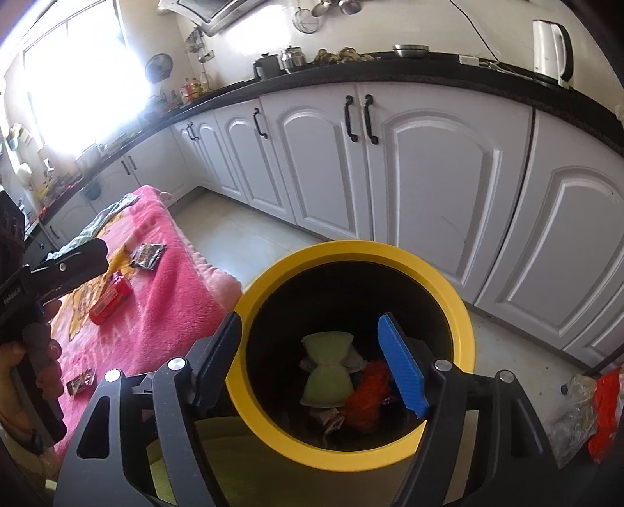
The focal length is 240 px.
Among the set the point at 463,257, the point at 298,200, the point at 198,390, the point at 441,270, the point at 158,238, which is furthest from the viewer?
the point at 298,200

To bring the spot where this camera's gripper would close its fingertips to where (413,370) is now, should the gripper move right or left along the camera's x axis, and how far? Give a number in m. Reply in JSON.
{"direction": "right", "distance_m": 0.036}

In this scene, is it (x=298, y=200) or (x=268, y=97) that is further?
(x=298, y=200)

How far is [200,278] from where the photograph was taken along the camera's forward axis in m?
0.28

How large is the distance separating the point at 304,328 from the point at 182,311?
0.681 ft

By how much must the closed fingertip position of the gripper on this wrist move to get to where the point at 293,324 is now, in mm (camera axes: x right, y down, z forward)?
(-28, 69, 232)

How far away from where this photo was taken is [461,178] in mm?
426

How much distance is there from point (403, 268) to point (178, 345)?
0.28 metres

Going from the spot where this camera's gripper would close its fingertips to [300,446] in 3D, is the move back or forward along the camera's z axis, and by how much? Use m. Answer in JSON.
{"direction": "forward", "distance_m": 0.032}

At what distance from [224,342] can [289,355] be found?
0.33 metres

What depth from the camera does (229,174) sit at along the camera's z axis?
1235mm

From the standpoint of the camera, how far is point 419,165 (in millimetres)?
487

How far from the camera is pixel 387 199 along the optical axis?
2.061ft

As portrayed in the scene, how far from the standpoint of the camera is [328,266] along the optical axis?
32.2 centimetres

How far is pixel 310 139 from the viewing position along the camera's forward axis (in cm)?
67.2

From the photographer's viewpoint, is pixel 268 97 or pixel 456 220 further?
pixel 268 97

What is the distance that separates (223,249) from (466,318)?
4.066 ft

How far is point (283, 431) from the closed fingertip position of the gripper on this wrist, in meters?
0.14

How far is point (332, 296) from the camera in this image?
1.172 feet

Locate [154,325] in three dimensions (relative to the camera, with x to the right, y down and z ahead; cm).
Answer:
(-18.4, 8.1, 23.1)

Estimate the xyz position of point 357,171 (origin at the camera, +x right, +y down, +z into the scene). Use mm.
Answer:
(135, -240, 637)

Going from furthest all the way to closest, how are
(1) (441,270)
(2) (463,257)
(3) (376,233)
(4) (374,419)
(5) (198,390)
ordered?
(3) (376,233) → (1) (441,270) → (2) (463,257) → (4) (374,419) → (5) (198,390)

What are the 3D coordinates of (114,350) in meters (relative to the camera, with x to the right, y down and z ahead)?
(-0.259, 0.124, 0.219)

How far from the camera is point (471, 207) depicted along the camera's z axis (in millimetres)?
449

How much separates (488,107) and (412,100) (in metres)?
0.16

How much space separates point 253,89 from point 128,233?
1.949 feet

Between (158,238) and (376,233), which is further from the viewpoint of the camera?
(376,233)
